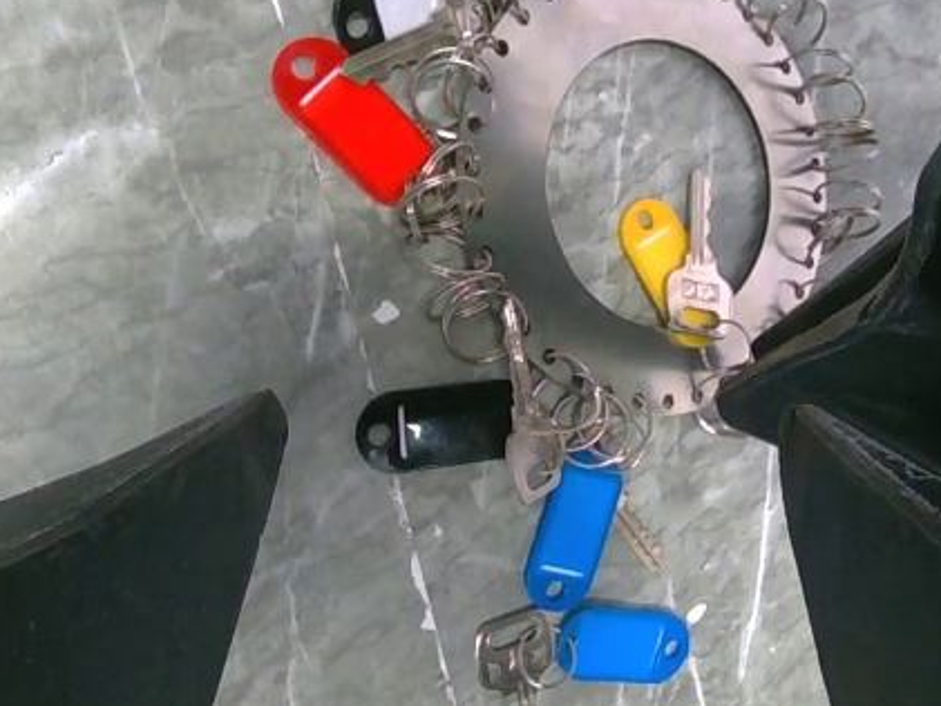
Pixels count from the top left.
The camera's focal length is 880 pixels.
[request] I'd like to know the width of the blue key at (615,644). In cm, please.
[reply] 2
